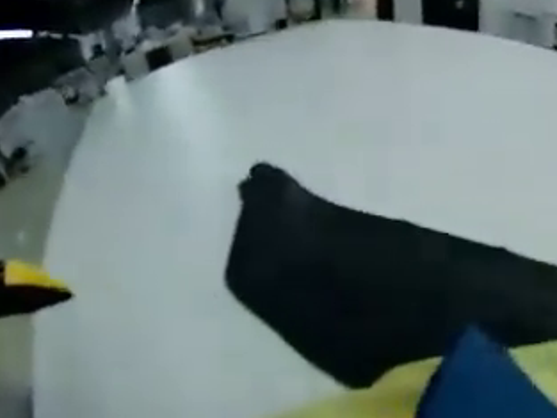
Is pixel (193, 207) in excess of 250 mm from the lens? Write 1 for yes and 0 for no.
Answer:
1
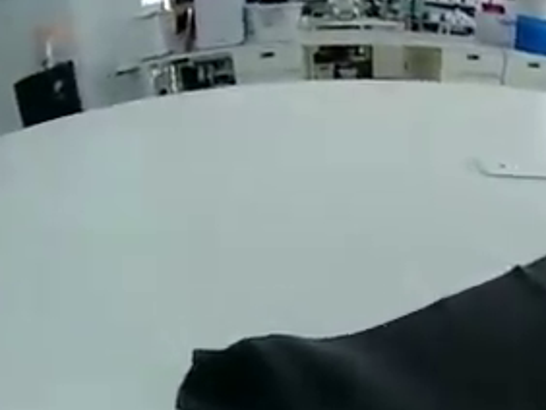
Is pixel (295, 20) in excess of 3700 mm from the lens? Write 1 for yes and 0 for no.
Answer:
0
